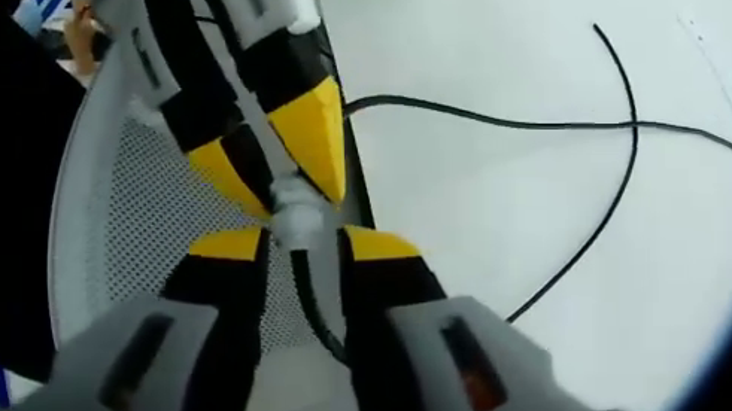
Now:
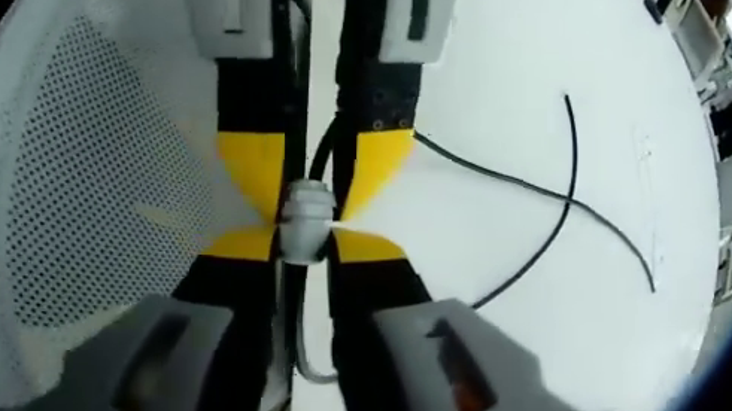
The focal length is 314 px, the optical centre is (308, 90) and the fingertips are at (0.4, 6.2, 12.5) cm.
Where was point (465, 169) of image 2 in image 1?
[518, 129]
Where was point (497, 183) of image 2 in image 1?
[554, 134]
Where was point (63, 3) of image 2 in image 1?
[112, 114]
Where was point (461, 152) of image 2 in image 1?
[509, 115]
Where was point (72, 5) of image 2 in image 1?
[120, 114]
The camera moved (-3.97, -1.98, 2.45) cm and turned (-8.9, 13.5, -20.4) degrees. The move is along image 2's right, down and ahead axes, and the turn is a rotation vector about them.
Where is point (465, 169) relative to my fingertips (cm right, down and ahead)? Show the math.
Same point in image 1: (518, 129)
Lens distortion: too large to triangulate
Depth by eye ≈ 28.6 cm
Right of the camera ≈ 16.2 cm
Down from the camera ≈ 8.0 cm
From the fingertips = (right, down, depth) − fingertips = (16.2, 8.0, 28.6) − (0.4, 6.2, 12.5) = (15.8, 1.8, 16.1) cm
Between the fingers? no
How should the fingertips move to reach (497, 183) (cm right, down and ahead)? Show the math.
Same point in image 1: (554, 134)
Lens distortion: too large to triangulate
Depth by eye ≈ 27.7 cm
Right of the camera ≈ 19.9 cm
Down from the camera ≈ 9.8 cm
From the fingertips = (right, down, depth) − fingertips = (19.9, 9.8, 27.7) − (0.4, 6.2, 12.5) = (19.5, 3.6, 15.2) cm
Between the fingers? no
